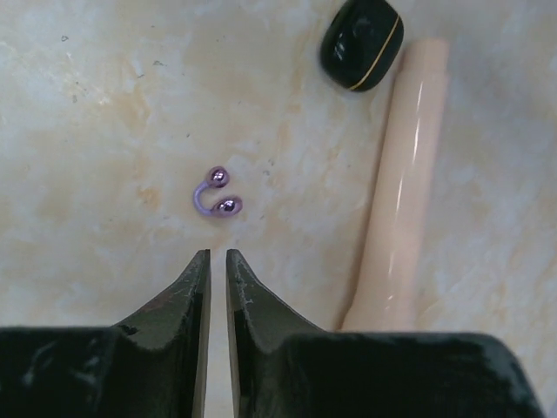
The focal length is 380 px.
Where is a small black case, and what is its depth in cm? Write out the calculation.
Location: (362, 41)
Edge pixels: (330, 26), (393, 58)
Size in pixels = sqrt((393 - 330)^2 + (58 - 26)^2) = 71 px
Physical size ≈ 4.3 cm
Depth = focal length * physical size / size in pixels = 380 * 4.3 / 71 = 23.0 cm
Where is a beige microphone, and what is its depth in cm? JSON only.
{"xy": [383, 306], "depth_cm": 24.3}
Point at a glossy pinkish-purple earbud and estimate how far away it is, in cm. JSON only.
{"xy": [229, 205], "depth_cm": 22.8}
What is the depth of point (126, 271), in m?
0.215
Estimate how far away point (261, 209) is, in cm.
23.7
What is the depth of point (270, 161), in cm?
23.3
